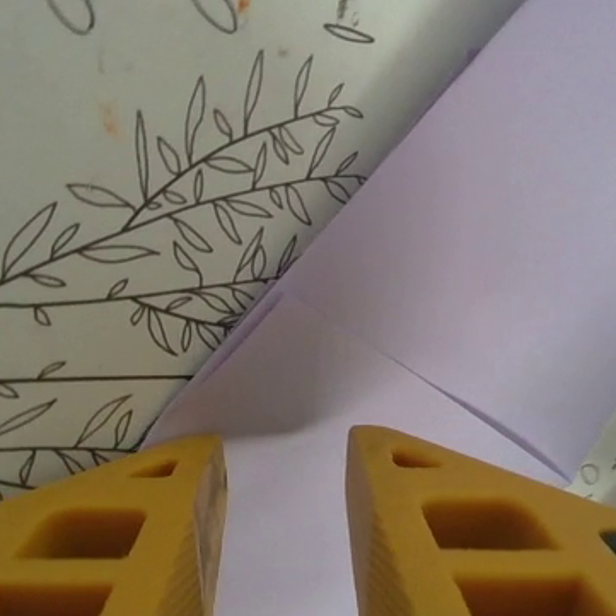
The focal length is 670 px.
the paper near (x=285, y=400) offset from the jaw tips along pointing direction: 0.6 cm.
